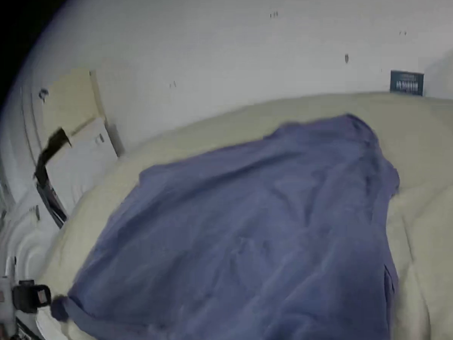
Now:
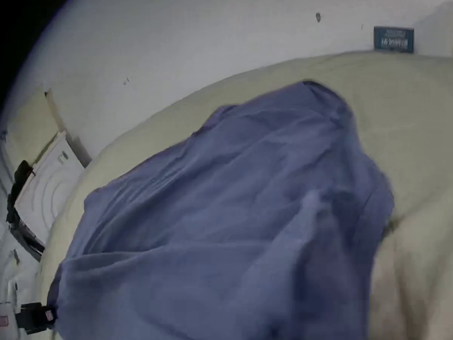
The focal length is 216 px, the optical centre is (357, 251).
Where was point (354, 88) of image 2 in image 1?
[381, 122]
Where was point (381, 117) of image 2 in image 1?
[399, 141]
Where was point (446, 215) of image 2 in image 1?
[433, 187]
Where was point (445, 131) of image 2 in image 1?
[438, 151]
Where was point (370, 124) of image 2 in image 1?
[393, 145]
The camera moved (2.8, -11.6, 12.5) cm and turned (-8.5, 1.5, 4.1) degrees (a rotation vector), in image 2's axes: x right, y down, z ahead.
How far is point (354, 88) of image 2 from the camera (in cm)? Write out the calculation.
Match in image 1: (381, 122)
Lens distortion: too large to triangulate
Depth ≈ 29.4 cm
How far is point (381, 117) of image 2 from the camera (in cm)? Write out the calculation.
Match in image 1: (399, 141)
Lens distortion: too large to triangulate
Depth ≈ 23.2 cm
